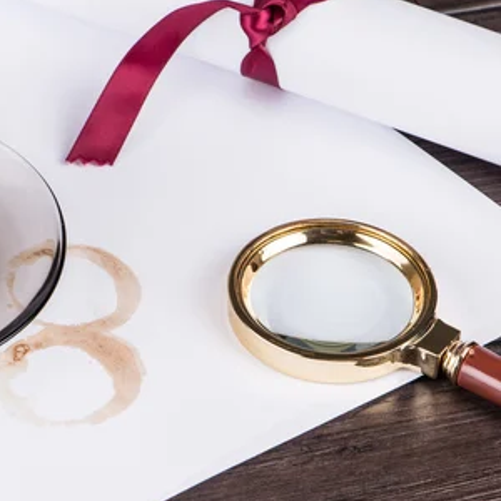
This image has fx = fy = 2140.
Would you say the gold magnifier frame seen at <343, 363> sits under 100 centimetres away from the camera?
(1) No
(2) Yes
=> 2
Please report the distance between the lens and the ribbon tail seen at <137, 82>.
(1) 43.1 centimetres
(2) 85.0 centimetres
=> 2
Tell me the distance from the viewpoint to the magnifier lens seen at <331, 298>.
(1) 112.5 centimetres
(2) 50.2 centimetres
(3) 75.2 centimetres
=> 3
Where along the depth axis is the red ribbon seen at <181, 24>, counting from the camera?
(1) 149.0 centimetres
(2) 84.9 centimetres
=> 2
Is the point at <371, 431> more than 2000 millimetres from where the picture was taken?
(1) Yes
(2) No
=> 2
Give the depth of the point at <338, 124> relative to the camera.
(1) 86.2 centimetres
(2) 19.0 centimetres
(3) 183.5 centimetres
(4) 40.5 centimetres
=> 1
